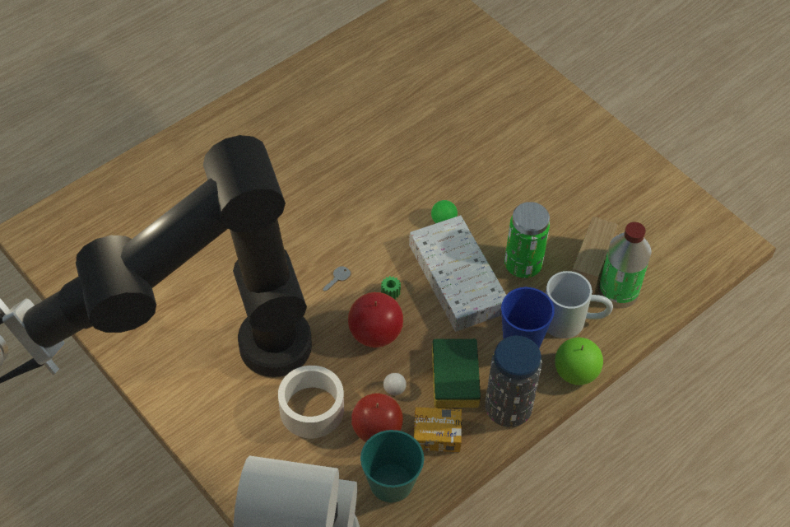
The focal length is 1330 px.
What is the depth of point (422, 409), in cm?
192.9
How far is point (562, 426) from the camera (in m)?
2.879
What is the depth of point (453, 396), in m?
1.943
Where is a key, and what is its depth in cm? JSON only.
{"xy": [338, 277], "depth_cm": 209.6}
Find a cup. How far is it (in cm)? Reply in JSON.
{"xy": [392, 464], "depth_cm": 190.6}
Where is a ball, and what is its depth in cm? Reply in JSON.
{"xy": [394, 384], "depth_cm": 195.2}
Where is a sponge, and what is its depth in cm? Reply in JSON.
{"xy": [456, 373], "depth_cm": 196.5}
